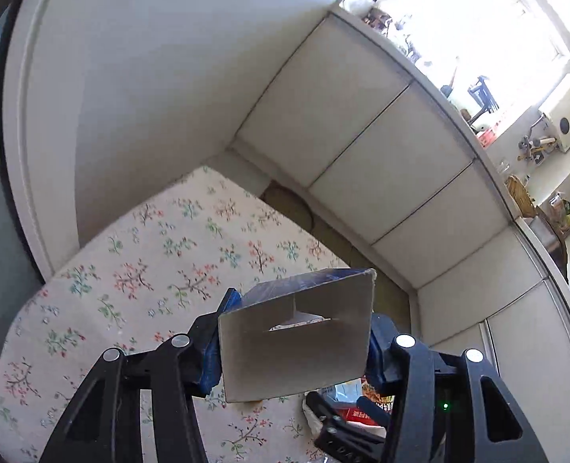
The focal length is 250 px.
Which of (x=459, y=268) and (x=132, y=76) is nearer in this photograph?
(x=132, y=76)

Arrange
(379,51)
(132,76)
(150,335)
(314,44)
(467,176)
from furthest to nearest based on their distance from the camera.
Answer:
(467,176) > (314,44) > (379,51) > (132,76) > (150,335)

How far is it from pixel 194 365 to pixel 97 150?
1.387 ft

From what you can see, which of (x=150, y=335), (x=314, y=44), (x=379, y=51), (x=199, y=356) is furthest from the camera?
(x=314, y=44)

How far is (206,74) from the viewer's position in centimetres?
44.6

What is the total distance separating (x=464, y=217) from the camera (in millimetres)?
869

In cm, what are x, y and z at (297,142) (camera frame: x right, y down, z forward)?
(4.7, -35.6, 93.8)

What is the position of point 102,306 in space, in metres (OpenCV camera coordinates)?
(-0.214, 0.086, 0.219)

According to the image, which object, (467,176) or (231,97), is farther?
(467,176)

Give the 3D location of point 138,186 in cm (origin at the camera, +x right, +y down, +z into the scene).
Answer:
(-38.0, -11.8, 54.9)

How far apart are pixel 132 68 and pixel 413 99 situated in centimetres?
85.5

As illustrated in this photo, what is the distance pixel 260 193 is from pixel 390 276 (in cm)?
77.0

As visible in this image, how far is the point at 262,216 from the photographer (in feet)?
1.556

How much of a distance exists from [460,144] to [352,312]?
0.982 meters

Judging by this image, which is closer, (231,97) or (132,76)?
(132,76)

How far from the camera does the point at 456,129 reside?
0.697 meters

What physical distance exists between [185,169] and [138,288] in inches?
23.83

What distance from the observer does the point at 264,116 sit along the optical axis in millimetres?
910

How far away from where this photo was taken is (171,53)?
0.983 feet

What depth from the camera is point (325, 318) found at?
79mm

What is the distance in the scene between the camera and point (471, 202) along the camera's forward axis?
82.1cm

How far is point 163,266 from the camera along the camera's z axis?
11.95 inches

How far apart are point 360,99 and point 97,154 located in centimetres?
82.3
